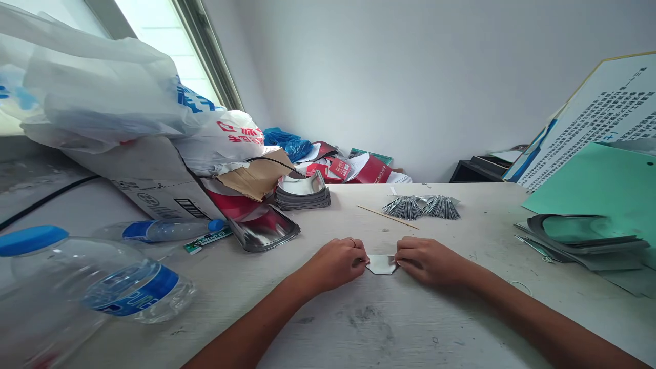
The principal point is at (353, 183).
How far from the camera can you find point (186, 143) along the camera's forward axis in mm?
322

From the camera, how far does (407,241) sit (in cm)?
30.0

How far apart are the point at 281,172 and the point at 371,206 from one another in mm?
330

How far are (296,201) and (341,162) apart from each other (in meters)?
0.620

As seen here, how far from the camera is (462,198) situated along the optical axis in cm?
54.2

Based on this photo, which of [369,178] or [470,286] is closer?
[470,286]

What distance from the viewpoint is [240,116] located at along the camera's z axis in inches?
18.05

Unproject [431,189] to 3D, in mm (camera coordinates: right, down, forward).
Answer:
(292, 30, 606)

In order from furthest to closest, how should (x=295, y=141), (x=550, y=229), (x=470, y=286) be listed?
(x=295, y=141) > (x=550, y=229) > (x=470, y=286)

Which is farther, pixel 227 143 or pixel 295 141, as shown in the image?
pixel 295 141

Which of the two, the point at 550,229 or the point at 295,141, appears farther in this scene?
the point at 295,141

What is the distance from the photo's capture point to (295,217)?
0.454 m

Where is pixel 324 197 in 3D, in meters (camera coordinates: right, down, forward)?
(-0.087, 0.057, 0.484)

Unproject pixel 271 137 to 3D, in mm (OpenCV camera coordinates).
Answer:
(-459, -340, 902)

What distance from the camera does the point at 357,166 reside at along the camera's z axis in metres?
1.068

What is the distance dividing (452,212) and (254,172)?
55.4cm

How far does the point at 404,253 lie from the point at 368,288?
97 mm

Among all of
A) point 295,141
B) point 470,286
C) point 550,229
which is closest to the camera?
point 470,286

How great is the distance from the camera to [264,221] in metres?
0.400

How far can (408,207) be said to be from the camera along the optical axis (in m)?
0.455

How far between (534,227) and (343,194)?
1.667ft

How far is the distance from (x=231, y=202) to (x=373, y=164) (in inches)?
32.01

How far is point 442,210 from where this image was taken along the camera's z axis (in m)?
0.452
